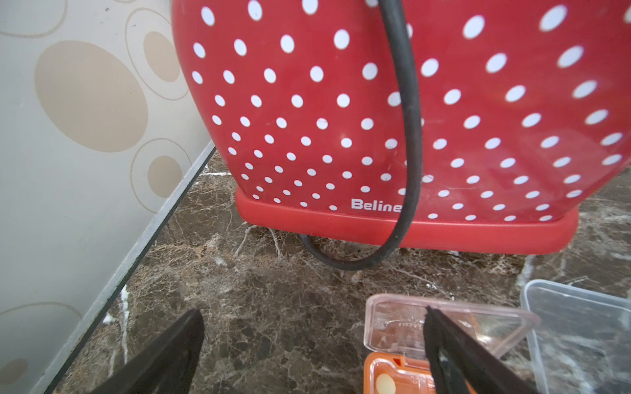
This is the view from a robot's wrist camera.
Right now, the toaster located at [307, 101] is 0.096 meters from the gripper tips.
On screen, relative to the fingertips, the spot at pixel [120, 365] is lower.
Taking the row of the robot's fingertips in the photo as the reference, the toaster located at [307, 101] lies above it.
